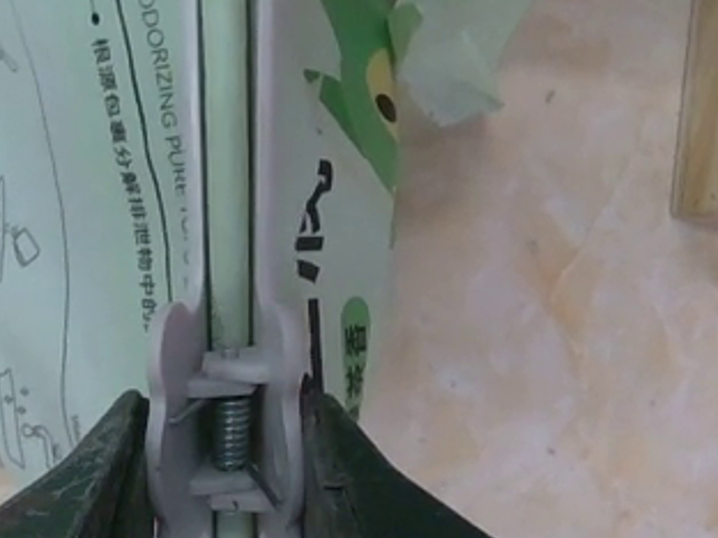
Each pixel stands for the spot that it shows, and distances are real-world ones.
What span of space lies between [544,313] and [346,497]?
30.0cm

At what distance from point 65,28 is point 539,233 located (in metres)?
0.249

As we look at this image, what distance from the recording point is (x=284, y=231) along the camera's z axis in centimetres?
18.1

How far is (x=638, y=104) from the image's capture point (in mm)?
400

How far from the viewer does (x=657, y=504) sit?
1.343 feet

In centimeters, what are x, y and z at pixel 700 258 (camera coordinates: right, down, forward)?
(14.8, -0.4, 41.2)

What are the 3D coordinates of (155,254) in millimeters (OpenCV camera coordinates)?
(-43, -3, 187)

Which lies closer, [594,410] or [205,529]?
[205,529]

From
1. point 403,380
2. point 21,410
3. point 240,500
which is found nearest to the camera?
point 240,500

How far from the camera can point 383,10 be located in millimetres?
236

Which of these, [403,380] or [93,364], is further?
[403,380]

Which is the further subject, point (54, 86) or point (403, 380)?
point (403, 380)

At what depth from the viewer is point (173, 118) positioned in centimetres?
17.4

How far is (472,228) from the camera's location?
378mm

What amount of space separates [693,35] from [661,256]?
95 millimetres

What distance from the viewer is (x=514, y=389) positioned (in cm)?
38.6

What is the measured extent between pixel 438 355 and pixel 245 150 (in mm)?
247

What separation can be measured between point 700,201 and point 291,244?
0.257 m

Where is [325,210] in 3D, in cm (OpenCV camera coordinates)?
(-0.7, -1.2, 19.2)

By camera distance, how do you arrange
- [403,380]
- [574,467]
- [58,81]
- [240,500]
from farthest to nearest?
[574,467]
[403,380]
[58,81]
[240,500]

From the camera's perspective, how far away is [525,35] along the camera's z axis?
0.382 m

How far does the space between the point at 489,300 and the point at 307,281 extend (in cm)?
20.3

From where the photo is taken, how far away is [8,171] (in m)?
0.202
